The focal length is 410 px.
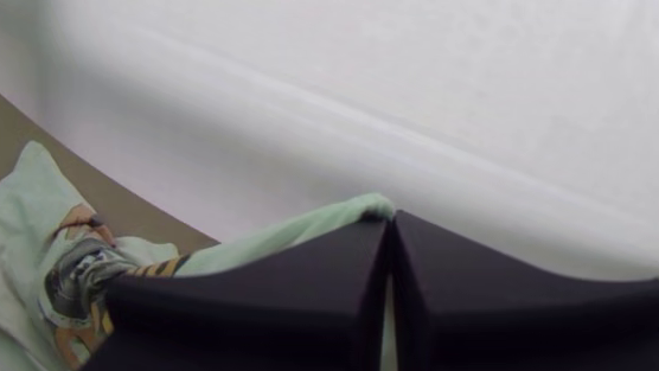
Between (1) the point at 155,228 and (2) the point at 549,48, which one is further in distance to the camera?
(1) the point at 155,228

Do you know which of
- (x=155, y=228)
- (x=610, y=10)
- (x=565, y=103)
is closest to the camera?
(x=610, y=10)

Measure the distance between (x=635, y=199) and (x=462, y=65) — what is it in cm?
32.0

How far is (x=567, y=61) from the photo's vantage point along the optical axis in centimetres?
38.3

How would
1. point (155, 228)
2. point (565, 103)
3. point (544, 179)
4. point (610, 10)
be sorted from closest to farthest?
1. point (610, 10)
2. point (565, 103)
3. point (544, 179)
4. point (155, 228)

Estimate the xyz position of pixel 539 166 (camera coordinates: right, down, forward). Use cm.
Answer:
(26.1, -1.7, 46.2)

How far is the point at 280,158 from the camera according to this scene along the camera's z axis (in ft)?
1.811

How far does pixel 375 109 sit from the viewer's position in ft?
1.573

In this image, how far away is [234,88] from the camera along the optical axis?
0.516 m

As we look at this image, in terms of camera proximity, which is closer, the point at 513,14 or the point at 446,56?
the point at 513,14

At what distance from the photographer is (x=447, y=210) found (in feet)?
1.733

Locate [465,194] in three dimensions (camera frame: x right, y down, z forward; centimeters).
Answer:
(17.4, 1.5, 50.9)

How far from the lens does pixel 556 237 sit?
512 mm

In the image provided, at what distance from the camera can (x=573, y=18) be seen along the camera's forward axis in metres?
0.355

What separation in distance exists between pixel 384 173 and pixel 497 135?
15.1cm

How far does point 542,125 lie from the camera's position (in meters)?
0.432

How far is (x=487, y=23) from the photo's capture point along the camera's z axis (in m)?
0.387

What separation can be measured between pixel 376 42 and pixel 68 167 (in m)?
0.518

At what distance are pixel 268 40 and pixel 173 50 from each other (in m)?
0.149

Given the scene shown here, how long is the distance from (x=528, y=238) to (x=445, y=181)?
0.155 metres

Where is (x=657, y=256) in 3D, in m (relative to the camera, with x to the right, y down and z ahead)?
(0.508, 0.141, 0.489)

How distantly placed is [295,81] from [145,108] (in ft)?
0.855

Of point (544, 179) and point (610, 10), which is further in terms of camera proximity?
point (544, 179)
